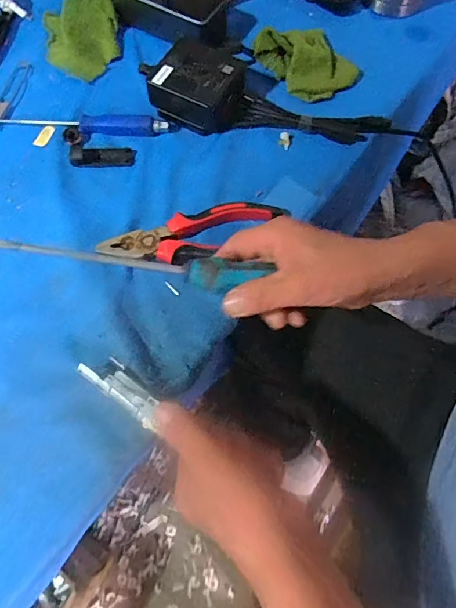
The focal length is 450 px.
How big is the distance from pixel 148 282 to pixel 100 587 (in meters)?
0.737

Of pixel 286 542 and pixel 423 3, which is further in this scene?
pixel 423 3

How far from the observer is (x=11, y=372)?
387mm

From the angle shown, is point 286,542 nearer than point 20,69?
Yes

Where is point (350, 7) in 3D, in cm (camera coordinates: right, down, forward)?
(15.3, -36.9, 49.7)

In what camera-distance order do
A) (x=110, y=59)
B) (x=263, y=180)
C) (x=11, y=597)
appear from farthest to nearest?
(x=110, y=59)
(x=263, y=180)
(x=11, y=597)

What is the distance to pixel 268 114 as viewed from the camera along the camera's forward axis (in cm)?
43.4

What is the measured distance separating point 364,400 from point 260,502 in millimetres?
247

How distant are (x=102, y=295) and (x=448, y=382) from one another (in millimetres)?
365

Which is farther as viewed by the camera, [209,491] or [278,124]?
[278,124]

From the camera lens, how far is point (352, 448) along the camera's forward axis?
0.499 meters

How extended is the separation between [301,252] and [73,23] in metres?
0.397

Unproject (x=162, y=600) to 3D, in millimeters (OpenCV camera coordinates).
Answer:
(-113, 507, 907)

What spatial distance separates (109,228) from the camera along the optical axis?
0.421 meters

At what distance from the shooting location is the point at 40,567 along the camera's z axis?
359mm

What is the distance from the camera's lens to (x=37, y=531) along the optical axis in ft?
1.193

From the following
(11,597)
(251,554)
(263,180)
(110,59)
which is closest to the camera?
(251,554)

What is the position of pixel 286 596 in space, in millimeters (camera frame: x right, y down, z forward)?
(33, 156, 281)

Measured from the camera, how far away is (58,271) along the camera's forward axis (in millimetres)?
399

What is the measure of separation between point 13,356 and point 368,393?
14.08 inches

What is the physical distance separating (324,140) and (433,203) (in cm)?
67.2

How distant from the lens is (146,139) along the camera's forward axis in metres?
0.439

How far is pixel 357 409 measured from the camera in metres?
0.508
